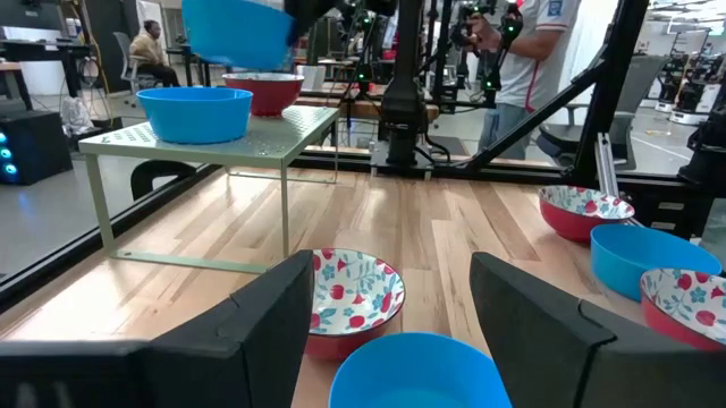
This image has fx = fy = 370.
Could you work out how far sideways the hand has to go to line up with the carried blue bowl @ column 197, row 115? left by 17.6 cm
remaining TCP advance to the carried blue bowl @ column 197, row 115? 27.1 cm
